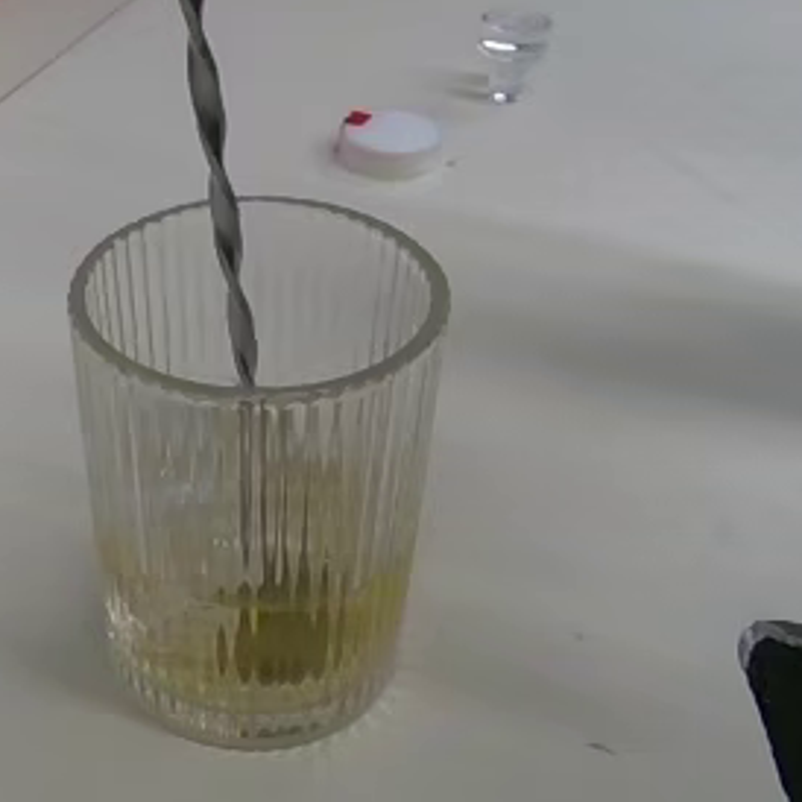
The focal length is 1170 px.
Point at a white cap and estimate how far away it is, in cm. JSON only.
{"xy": [381, 141], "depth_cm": 43.9}
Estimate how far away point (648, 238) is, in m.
0.40
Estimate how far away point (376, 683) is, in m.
0.26
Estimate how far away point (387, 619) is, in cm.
25.0
